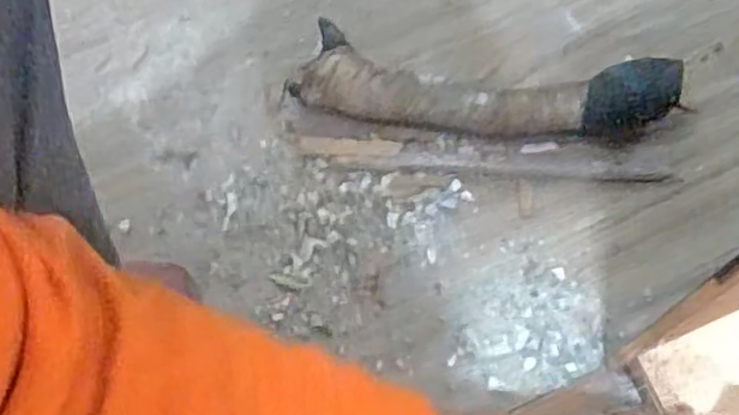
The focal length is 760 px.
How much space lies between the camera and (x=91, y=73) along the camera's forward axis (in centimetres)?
67.6

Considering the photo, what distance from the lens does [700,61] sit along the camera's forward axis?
2.138 feet

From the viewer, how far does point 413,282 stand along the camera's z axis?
59.5cm

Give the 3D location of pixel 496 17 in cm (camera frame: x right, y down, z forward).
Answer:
(11.2, -16.6, 67.6)

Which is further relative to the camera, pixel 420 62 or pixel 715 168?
pixel 420 62

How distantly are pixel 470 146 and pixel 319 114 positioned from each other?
12.9cm

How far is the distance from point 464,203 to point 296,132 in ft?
0.497

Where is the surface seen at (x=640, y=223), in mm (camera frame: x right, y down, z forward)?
(217, 13, 599)

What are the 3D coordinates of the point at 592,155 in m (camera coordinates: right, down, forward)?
(0.182, -0.042, 0.617)

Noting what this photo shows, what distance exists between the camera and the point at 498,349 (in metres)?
0.566

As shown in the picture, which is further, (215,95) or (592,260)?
(215,95)

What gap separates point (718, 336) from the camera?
51.4 cm

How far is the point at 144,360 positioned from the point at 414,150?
0.378m

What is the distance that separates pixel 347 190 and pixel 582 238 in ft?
0.631

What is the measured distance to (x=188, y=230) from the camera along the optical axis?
0.625 m

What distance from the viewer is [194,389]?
28.4 centimetres

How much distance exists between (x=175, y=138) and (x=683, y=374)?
44.0cm

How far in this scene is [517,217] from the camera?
2.000 ft

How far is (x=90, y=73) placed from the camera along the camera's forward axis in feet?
2.221

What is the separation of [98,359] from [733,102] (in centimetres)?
55.9

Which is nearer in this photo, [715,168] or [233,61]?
[715,168]
